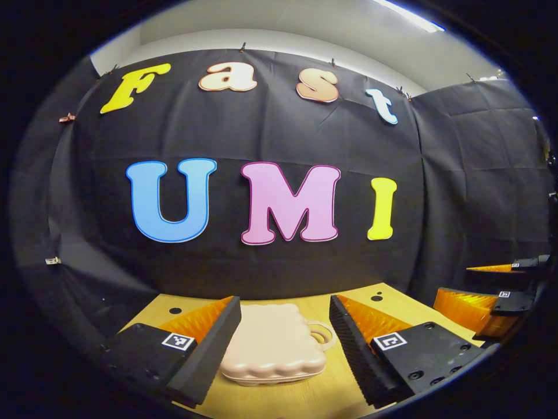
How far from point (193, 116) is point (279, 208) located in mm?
547

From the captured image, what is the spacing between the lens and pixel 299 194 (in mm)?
691

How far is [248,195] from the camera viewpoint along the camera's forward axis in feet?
2.154

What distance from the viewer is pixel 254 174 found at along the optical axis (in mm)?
653

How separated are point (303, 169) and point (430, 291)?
1074 millimetres

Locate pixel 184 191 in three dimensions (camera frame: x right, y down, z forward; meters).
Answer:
(-0.336, -0.075, 0.600)

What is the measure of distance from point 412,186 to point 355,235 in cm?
49.2

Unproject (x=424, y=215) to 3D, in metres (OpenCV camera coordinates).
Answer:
(0.840, 0.031, 0.843)

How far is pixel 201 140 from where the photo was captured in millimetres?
615

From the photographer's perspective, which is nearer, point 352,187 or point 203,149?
point 203,149

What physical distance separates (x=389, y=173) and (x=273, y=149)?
0.583 metres

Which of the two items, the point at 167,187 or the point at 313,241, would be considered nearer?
the point at 167,187

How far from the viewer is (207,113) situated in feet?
2.022

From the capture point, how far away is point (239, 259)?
67.6cm

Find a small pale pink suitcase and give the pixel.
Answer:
(273, 344)

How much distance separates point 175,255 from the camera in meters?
0.629

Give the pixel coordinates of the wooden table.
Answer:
(315,396)

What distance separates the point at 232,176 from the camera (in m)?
0.643
